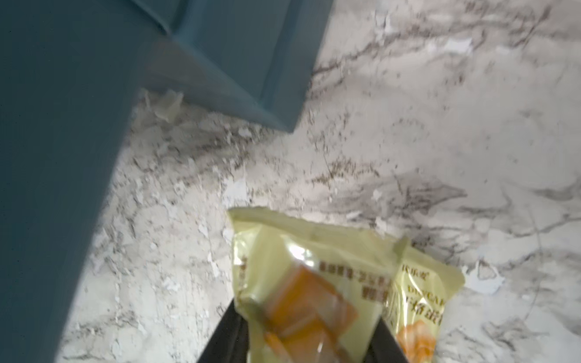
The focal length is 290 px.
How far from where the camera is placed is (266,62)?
153 mm

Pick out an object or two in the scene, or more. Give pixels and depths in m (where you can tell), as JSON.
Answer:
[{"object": "marble table", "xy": [507, 116], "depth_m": 0.199}, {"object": "pale yellow cookie pkt", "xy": [302, 277]}]

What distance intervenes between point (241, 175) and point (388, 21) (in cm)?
16.9

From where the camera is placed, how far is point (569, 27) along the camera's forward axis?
0.191 meters

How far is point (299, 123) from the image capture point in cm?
23.9

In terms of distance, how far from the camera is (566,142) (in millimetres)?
189

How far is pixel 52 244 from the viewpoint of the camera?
86 millimetres

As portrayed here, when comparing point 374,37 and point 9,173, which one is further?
point 374,37

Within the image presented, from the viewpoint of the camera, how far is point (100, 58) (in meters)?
0.078

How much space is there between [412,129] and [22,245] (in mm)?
217

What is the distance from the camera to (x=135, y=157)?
0.281 m

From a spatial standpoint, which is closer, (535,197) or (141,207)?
(535,197)

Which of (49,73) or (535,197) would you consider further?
(535,197)

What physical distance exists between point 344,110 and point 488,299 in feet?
0.505

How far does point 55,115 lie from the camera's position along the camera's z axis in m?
0.074

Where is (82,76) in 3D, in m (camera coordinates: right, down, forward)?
(-0.055, -0.026, 0.076)

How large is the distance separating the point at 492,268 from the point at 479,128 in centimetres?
8.8

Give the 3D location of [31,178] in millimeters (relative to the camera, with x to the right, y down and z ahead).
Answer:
(-65, -1, 74)
